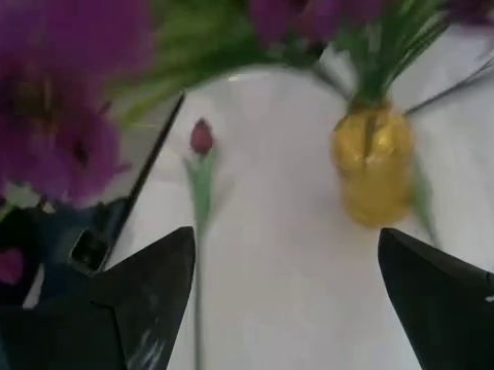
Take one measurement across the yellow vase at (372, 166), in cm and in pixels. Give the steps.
True span ≈ 5.8 cm
Edges: (338, 173), (411, 159)
Span in the image = √((411 - 338)² + (173 - 159)²) = 74 px
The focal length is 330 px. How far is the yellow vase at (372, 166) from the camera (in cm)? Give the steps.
Distance = focal length · true span / span in the image = 330 · 5.8 / 74 = 25.9 cm
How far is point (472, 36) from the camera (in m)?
0.438
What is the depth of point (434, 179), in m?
0.330
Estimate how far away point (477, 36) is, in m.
0.436
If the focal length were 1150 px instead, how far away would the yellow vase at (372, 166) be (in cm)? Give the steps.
Distance = focal length · true span / span in the image = 1150 · 5.8 / 74 = 90.1 cm
